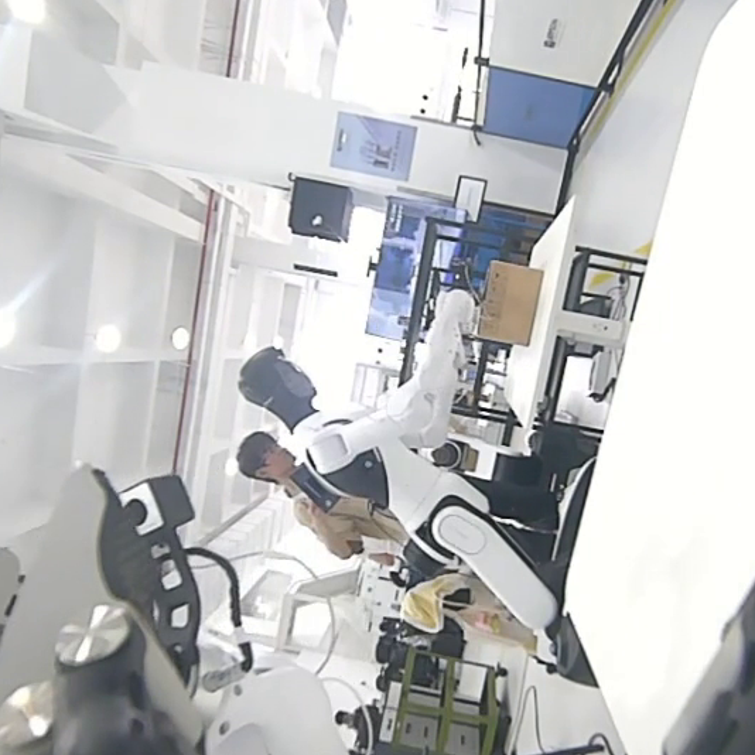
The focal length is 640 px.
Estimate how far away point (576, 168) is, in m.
5.348
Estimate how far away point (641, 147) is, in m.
3.425
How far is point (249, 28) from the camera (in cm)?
476.4
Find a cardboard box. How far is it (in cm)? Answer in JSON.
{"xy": [509, 300], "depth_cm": 189.9}
